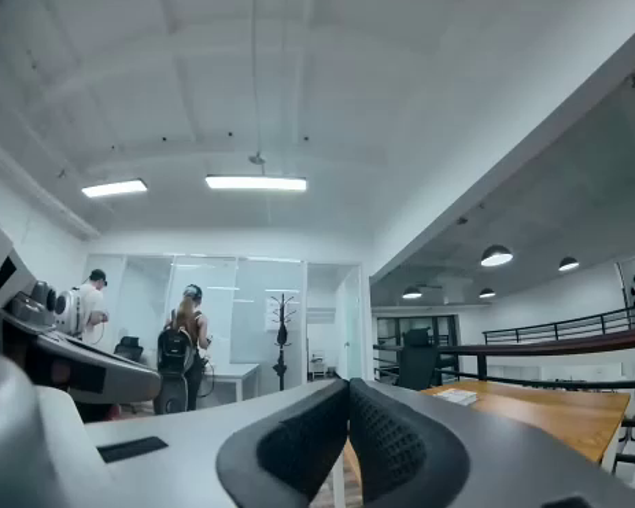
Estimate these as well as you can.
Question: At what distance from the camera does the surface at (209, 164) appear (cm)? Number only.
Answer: 333.2

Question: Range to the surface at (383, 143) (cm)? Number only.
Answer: 303.9

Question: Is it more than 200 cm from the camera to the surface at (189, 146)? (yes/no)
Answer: yes

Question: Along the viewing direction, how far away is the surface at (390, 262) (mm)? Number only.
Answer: 3067

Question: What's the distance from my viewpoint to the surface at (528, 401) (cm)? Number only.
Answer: 49.5

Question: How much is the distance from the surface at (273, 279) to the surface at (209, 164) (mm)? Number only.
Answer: 2244

